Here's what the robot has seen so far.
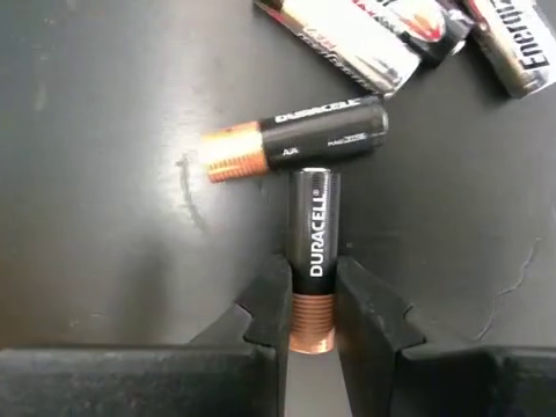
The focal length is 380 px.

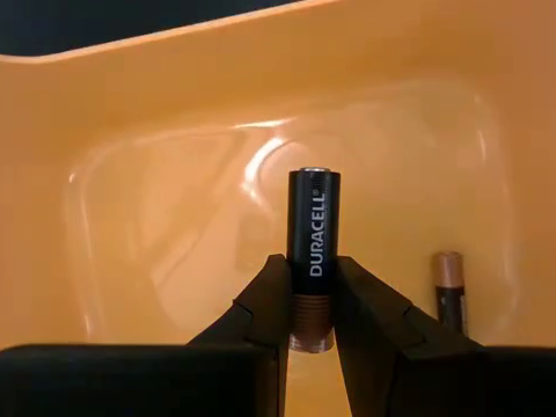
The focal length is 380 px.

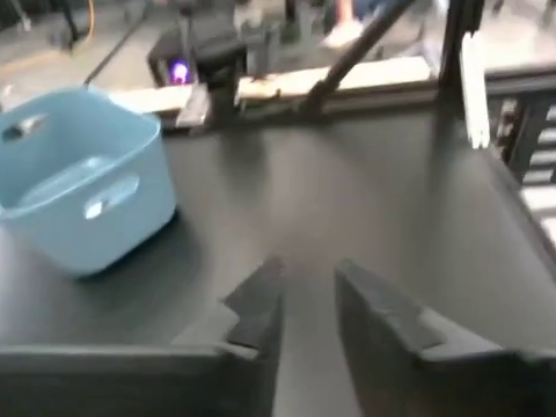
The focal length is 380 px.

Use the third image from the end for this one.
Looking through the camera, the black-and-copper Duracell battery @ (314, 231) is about 3.8 inches away.
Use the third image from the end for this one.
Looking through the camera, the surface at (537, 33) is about 3.9 inches away.
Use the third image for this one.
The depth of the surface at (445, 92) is 25.4 inches.
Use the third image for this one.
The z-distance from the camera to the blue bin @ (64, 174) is 24.3 inches.
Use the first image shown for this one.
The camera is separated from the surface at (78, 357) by 1.4 inches.
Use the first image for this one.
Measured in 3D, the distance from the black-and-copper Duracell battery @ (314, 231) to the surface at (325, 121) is 1.2 inches.
